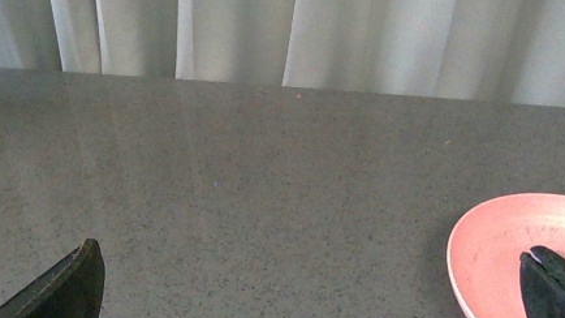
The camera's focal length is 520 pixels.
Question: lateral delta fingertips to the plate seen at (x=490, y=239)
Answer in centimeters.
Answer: Right: 19.4 centimeters

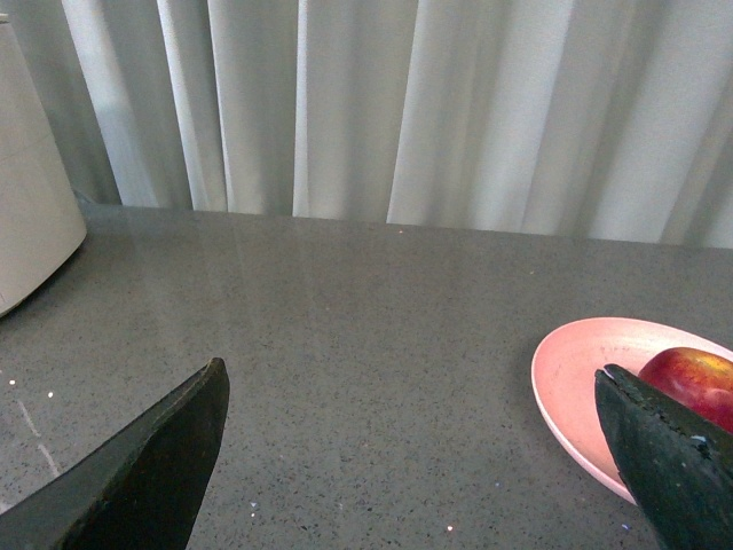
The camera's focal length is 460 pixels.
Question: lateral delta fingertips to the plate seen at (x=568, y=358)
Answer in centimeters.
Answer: Right: 19.4 centimeters

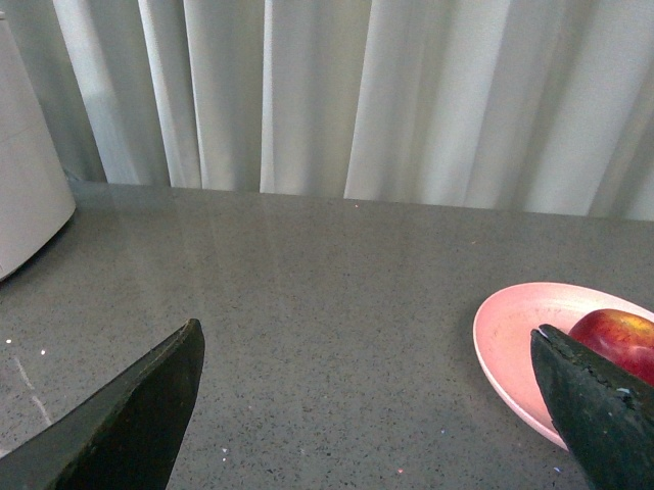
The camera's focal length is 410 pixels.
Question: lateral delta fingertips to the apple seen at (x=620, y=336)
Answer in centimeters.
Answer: Right: 24.0 centimeters

